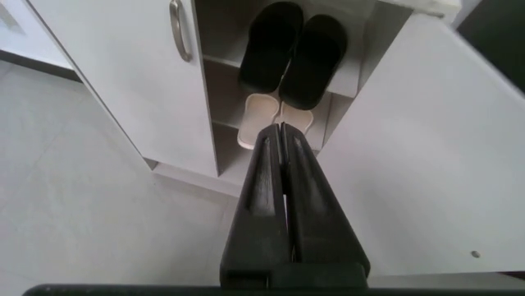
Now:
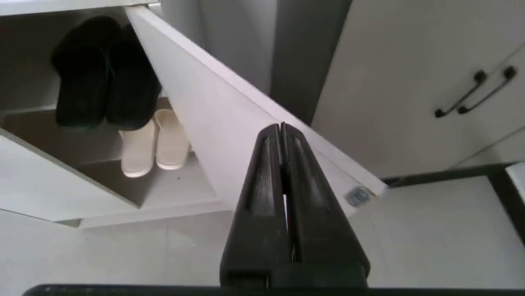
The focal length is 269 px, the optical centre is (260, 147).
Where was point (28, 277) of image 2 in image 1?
[100, 194]
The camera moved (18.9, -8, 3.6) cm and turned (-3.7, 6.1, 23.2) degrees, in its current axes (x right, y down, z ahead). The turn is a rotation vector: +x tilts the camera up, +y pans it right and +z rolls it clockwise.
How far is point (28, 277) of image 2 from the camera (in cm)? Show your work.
Match in image 1: (100, 194)
Lens distortion: small
With the camera's turn undone = (100, 194) rotated by (3.7, -6.1, -23.2) degrees = (93, 247)
Parallax in x = 93 − 28 = 65 px
Pixels from centre = 93 − 260 = -167 px
Depth = (focal length × move right − pixels from centre × move ahead) ÷ parallax = (269 × 18.9 − (-167) × 3.6) ÷ 65 = (5084.1 − (-601.2)) ÷ 65 = 5685.3 ÷ 65 = 87.5 cm
